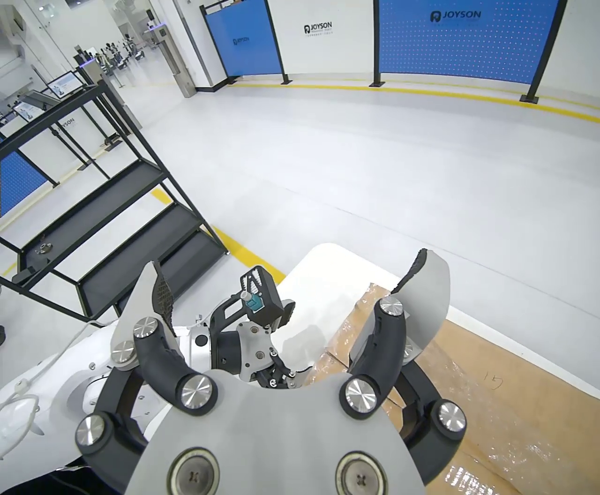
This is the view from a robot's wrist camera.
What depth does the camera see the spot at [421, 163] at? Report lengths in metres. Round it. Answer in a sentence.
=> The spot at [421, 163] lies at roughly 1.55 metres from the camera.
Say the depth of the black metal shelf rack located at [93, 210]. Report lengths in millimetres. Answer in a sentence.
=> The black metal shelf rack located at [93, 210] lies at roughly 948 millimetres from the camera.
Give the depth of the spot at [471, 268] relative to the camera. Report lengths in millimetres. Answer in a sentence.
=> In this image, the depth of the spot at [471, 268] is roughly 1042 millimetres.
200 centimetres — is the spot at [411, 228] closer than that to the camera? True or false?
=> True.
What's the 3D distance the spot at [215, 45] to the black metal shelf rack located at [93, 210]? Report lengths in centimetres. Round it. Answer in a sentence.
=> The estimated distance from the black metal shelf rack located at [93, 210] to the spot at [215, 45] is 364 centimetres.
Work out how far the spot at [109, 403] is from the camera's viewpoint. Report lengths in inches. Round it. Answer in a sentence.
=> Along the camera's viewing axis, the spot at [109, 403] is 3 inches out.
